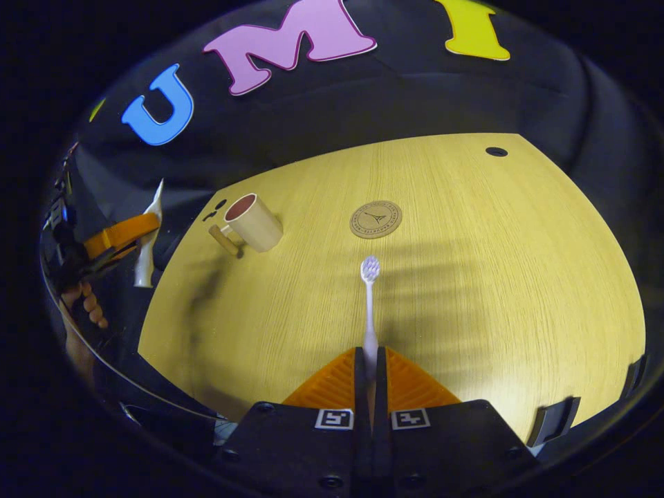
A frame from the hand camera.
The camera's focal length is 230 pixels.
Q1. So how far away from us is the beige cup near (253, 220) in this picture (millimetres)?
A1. 370

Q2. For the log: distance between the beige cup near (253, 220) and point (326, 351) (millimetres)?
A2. 265

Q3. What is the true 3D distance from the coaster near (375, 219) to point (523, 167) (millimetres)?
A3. 368

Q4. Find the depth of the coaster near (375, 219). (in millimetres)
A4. 375

